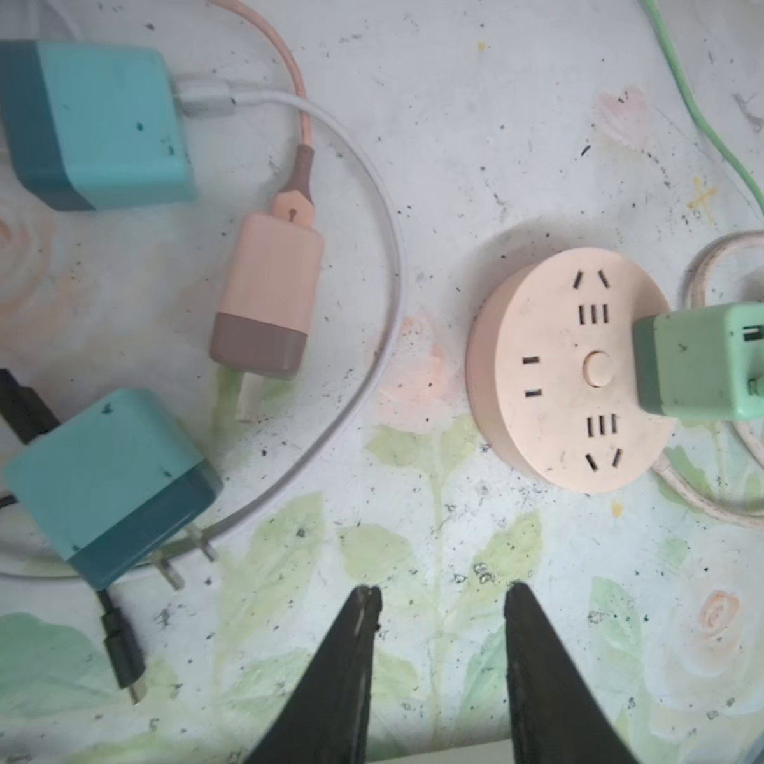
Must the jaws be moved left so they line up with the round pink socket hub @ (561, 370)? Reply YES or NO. NO
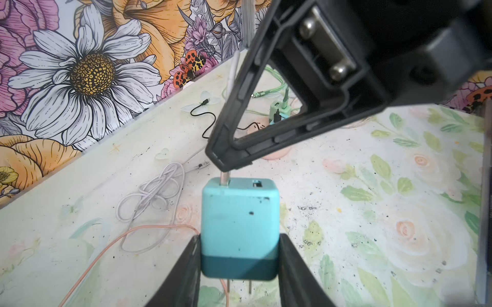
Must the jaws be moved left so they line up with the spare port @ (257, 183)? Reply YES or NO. NO
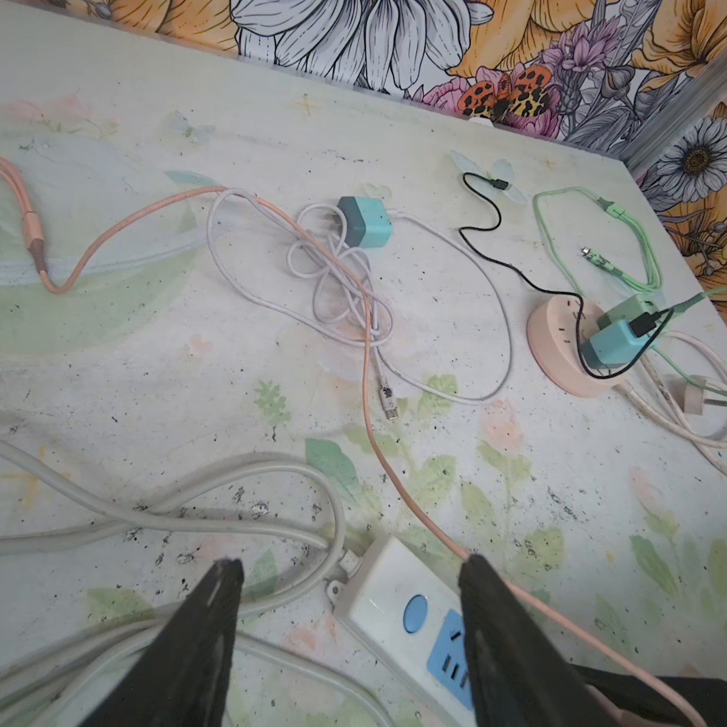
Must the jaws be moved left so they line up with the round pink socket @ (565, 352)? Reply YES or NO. NO
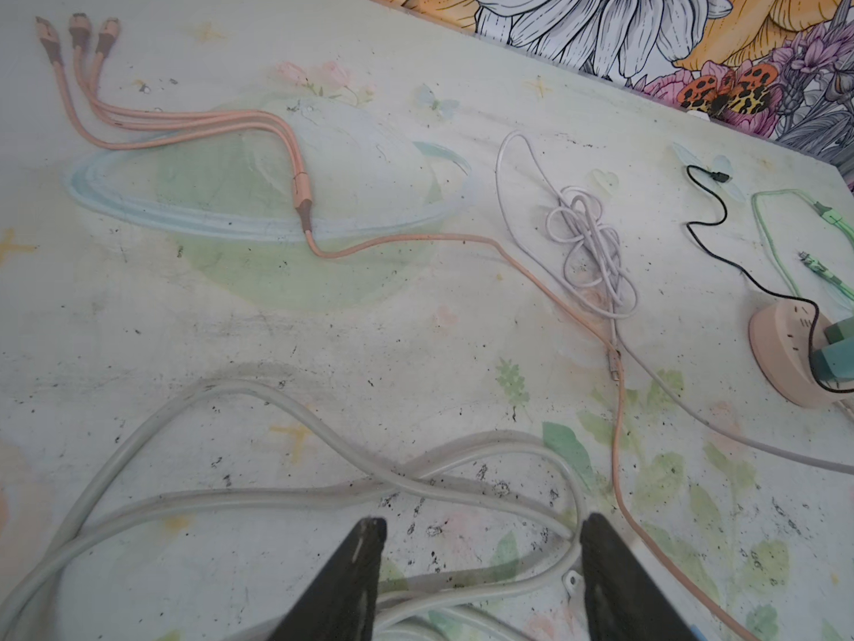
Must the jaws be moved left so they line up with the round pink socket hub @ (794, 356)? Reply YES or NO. NO
